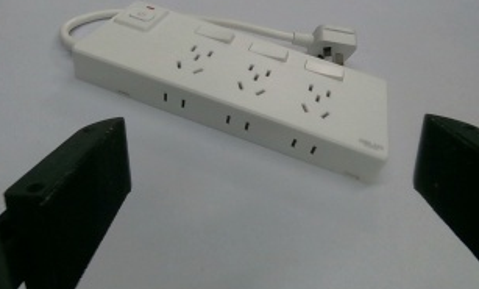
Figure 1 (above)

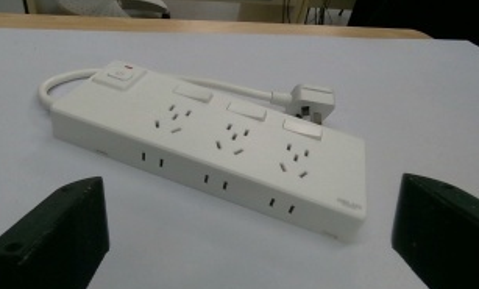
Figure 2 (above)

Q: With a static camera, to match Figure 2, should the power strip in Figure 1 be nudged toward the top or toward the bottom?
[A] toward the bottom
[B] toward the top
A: A
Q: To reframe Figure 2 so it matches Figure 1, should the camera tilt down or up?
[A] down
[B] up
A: A
